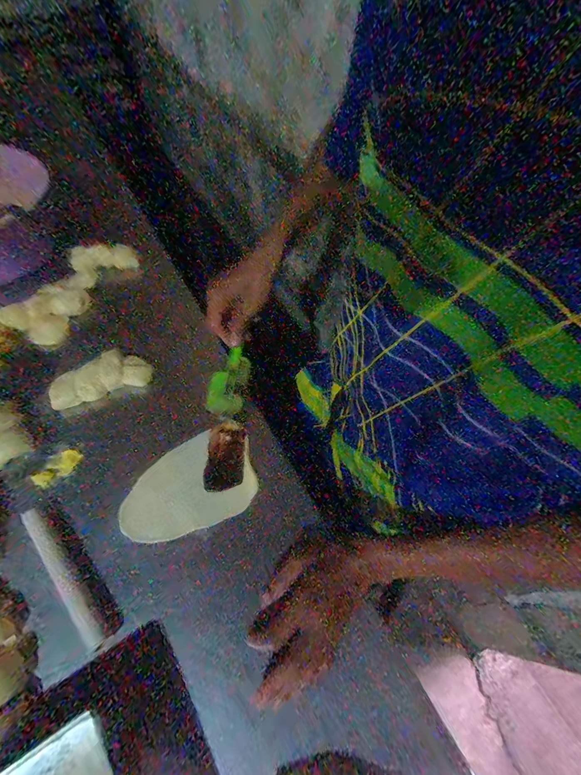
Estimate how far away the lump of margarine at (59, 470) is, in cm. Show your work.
Edges: (33, 483), (80, 452)
Actual span ~ 7.4 cm
Apparent span = sqrt((80 - 33)**2 + (483 - 452)**2) = 56 px
Focal length ~ 330 px
Depth = focal length * actual span / apparent span = 330 * 7.4 / 56 = 43.6 cm
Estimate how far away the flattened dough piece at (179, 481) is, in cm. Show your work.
Edges: (117, 518), (250, 461)
Actual span ~ 18.8 cm
Apparent span = sqrt((250 - 117)**2 + (518 - 461)**2) = 145 px
Depth = focal length * actual span / apparent span = 330 * 18.8 / 145 = 42.8 cm
